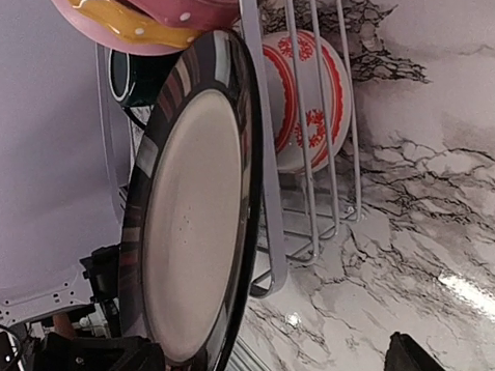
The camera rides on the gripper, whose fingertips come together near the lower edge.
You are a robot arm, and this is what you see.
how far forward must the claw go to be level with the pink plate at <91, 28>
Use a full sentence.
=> Along the gripper's pointing direction, the pink plate at <91, 28> lies ahead of the fingertips by 192 millimetres.
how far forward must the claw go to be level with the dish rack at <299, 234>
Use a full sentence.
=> Along the gripper's pointing direction, the dish rack lies ahead of the fingertips by 213 millimetres.
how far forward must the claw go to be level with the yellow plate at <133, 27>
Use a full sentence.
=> Along the gripper's pointing direction, the yellow plate at <133, 27> lies ahead of the fingertips by 189 millimetres.
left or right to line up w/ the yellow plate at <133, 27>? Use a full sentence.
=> Relative to my fingers, the yellow plate at <133, 27> is on my left.
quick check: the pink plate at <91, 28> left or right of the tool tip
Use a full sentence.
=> Relative to my fingers, the pink plate at <91, 28> is on my left.
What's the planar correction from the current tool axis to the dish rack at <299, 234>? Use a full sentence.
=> To line the gripper up with the dish rack at <299, 234> in its own frame, it should move 27 millimetres right and 105 millimetres down.
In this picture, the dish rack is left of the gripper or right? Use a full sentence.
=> The lateral correction needed for the dish rack is to the right.
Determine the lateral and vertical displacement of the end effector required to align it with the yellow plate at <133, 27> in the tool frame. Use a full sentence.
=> The sideways and vertical offset from the gripper's axis to the yellow plate at <133, 27> is 98 millimetres left and 85 millimetres up.
